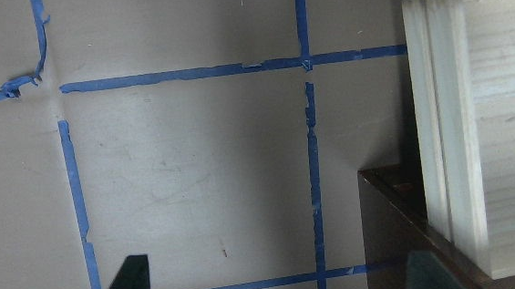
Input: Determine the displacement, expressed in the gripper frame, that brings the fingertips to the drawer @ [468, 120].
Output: 13.0 cm to the right / 4.0 cm up / 11.5 cm forward
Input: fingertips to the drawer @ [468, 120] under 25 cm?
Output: Yes
